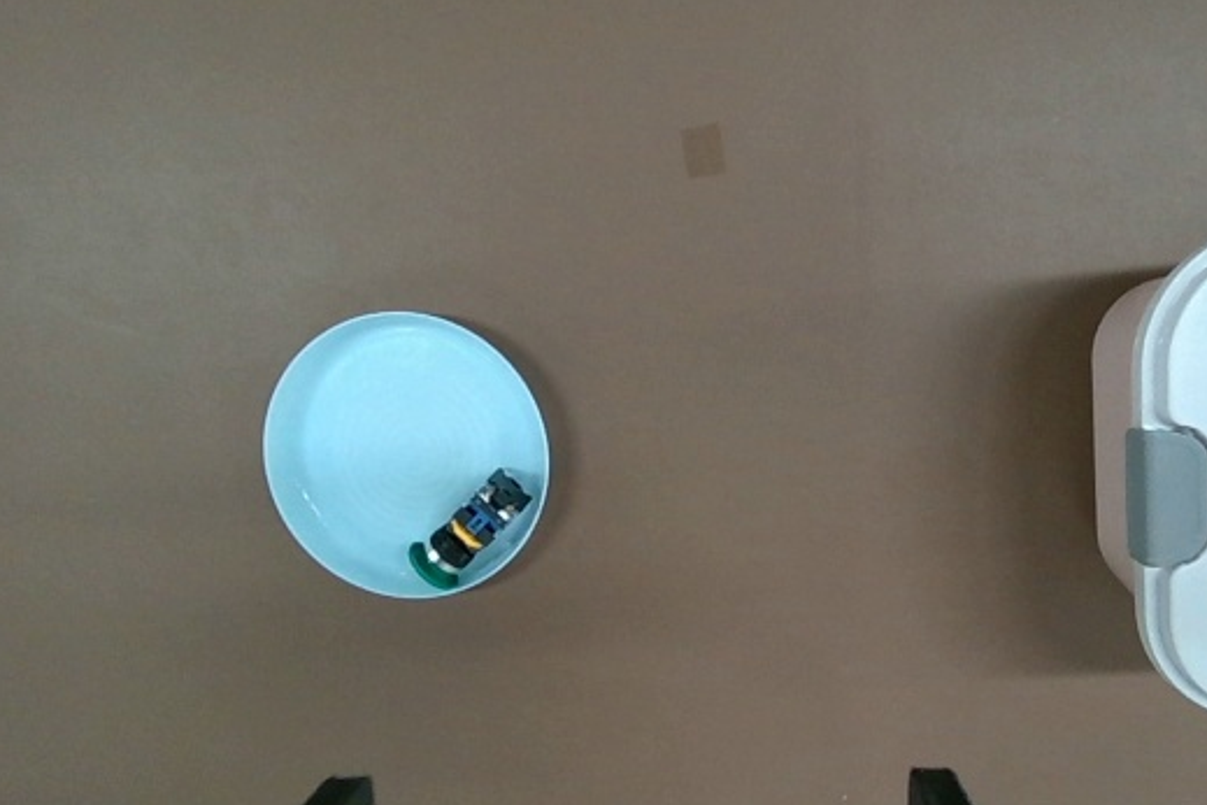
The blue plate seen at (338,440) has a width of 18.5 centimeters.
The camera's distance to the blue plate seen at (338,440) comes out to 58.6 centimeters.
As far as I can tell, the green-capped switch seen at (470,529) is 55.5 centimeters from the camera.
